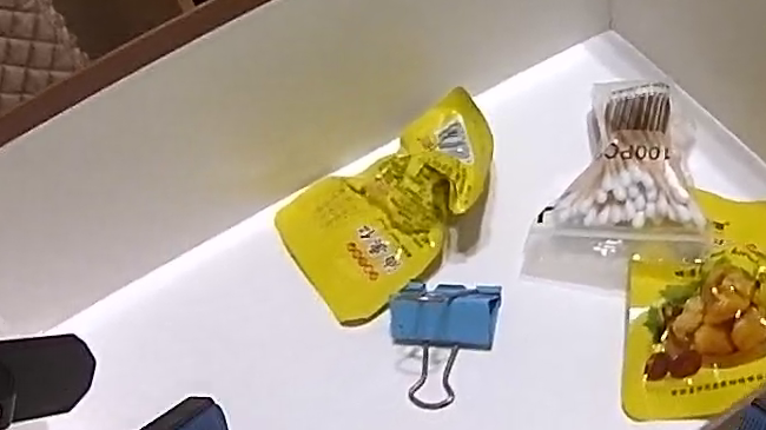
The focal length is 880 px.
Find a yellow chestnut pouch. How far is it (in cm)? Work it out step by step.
Pixel: (368, 233)
Edges: (305, 275), (493, 149)
Apparent size = sqrt((493 - 305)^2 + (275 - 149)^2) = 226 px
True size ≈ 9.9 cm
Distance from the camera = focal length * true size / apparent size = 880 * 9.9 / 226 = 38.5 cm
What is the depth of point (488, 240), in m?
0.382
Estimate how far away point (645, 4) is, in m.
0.411
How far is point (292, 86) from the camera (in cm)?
37.6
